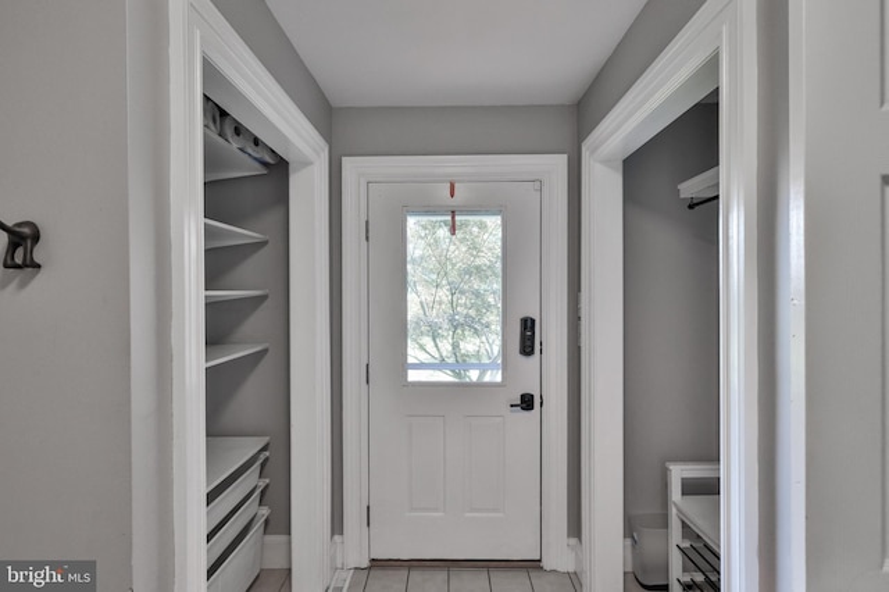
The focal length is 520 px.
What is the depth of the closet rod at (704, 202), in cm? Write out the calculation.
Endpoints: (686, 207), (718, 195)
True size ≈ 15.9 cm
Size in the image = √((718 - 686)² + (207 - 195)²) = 34 px
Depth = focal length · true size / size in the image = 520 · 15.9 / 34 = 243.2 cm
